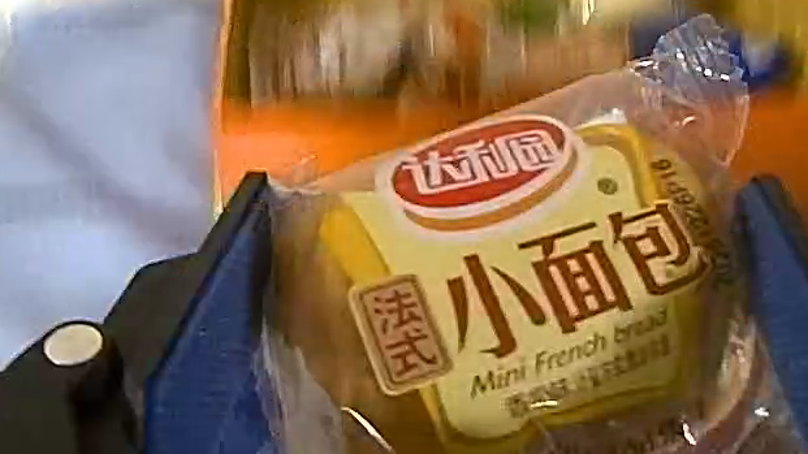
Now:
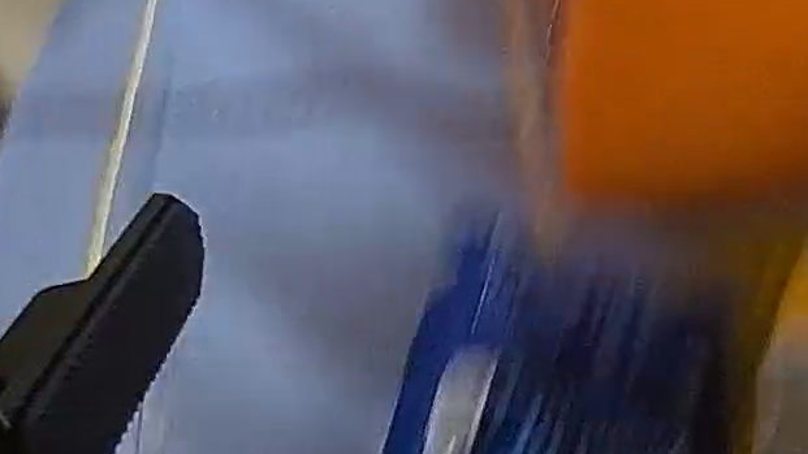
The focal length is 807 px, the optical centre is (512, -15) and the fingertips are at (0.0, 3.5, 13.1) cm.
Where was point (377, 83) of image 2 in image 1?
[123, 194]
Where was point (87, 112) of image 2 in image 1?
out of view
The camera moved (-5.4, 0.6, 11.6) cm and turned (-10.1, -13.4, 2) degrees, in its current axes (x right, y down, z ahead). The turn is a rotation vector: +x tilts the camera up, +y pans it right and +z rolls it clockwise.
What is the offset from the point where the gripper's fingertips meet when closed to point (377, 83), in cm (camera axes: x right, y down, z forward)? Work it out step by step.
In image 1: (123, 194)
Lens distortion: too large to triangulate
Depth: about 28.8 cm
Right of the camera = (x - centre x) * depth / focal length = (377 - 512) * 28.8 / 807 = -4.8 cm
Down from the camera = (y - centre y) * depth / focal length = (83 - (-15)) * 28.8 / 807 = 3.5 cm
From the fingertips = (right, down, depth) - fingertips = (-4.8, 3.5, 28.8) - (0.0, 3.5, 13.1) = (-4.8, 0.0, 15.7) cm
Between the fingers? no
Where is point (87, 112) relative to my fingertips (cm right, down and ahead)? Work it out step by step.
In image 1: out of view, so can't triangulate
Depth: about 27.9 cm
Right of the camera: about -16.5 cm
Down from the camera: about 4.9 cm
From the fingertips = (right, down, depth) - fingertips = (-16.5, 4.9, 27.9) - (0.0, 3.5, 13.1) = (-16.5, 1.4, 14.8) cm
Between the fingers? no
